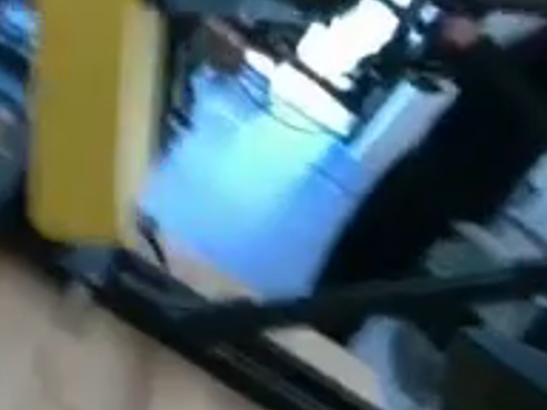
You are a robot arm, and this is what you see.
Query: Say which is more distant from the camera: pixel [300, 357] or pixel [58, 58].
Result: pixel [300, 357]
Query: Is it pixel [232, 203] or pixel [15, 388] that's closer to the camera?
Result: pixel [15, 388]
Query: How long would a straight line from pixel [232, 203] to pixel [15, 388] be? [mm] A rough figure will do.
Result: 2680 mm
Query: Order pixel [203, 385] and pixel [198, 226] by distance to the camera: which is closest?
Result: pixel [203, 385]
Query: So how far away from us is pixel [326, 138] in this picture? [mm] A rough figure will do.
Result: 3926 mm
